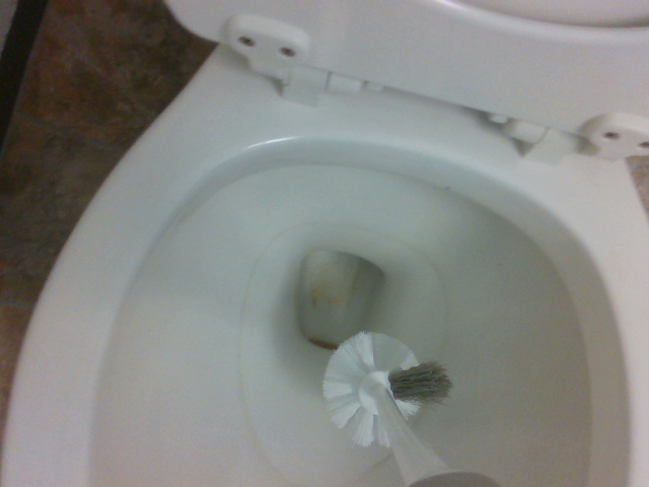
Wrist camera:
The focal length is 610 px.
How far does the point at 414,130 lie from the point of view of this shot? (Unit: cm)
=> 33.1cm
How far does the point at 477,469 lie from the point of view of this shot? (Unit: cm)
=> 42.6cm
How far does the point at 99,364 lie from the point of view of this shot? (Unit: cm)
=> 29.3cm
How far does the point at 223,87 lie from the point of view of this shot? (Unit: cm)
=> 31.9cm
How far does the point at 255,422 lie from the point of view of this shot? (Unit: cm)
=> 45.7cm
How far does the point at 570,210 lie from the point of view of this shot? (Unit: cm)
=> 34.7cm
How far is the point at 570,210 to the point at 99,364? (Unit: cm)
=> 26.0cm
